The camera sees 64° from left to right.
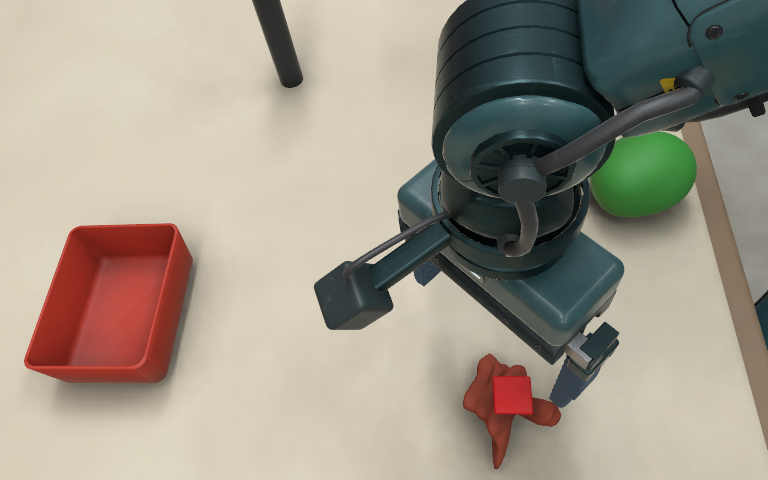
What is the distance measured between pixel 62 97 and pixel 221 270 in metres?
0.322

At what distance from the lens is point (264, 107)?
2.137 ft

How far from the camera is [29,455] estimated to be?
484mm

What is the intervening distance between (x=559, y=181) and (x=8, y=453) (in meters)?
0.492

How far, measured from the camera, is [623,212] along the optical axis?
1.667 ft

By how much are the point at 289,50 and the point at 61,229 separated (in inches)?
11.27

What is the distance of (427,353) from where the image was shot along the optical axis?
1.610ft

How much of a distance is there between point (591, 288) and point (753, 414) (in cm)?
26.1

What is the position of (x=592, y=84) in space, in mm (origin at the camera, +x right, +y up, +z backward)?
(63, 47, -186)

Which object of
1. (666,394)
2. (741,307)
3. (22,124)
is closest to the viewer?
(666,394)

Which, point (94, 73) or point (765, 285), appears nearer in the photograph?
point (94, 73)

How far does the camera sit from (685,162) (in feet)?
1.598

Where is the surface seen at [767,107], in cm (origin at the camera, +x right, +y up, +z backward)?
(105.9, 36.6, -168.9)

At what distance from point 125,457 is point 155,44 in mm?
477

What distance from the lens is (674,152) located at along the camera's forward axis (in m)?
0.485

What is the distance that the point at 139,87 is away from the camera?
27.13 inches

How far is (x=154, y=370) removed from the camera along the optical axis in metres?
0.480

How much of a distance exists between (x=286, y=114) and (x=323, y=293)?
41.1cm

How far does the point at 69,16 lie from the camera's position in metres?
0.771

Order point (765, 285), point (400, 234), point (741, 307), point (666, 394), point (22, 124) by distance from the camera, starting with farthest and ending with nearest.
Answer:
point (765, 285) > point (22, 124) > point (741, 307) > point (666, 394) > point (400, 234)

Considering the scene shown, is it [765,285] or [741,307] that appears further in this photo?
[765,285]

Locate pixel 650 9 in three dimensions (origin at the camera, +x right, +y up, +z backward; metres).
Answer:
(0.074, 0.064, -0.170)

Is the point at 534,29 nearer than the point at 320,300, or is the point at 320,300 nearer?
the point at 534,29
